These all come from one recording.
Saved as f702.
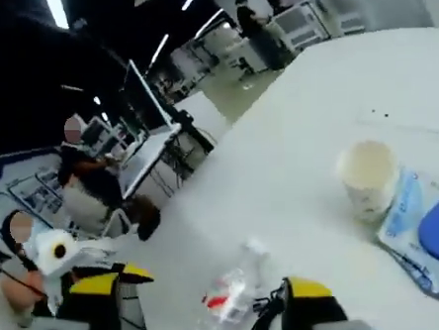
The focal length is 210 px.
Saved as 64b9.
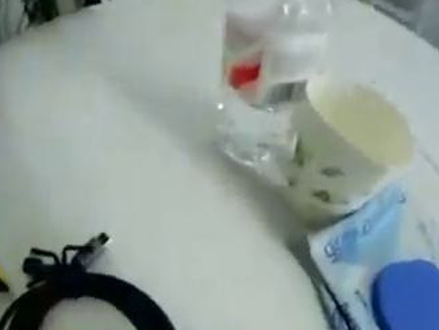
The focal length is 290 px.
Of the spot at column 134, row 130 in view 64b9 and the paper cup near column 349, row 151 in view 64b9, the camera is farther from the spot at column 134, row 130 in view 64b9.
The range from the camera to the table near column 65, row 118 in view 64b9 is 0.238 metres.
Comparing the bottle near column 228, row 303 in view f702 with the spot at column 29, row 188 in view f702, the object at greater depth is the spot at column 29, row 188 in view f702.
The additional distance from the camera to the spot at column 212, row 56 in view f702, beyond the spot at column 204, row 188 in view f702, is 4.627 metres.
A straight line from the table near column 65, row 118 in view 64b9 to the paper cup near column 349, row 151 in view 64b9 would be 0.237 metres long.
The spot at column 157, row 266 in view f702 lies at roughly 0.436 metres from the camera.
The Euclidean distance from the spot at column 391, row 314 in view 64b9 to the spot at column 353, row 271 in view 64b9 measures 0.040 metres.
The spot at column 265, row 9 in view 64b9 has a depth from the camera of 0.128 metres.
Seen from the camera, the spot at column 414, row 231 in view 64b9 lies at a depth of 0.174 metres.
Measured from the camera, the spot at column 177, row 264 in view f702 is 0.397 metres away.
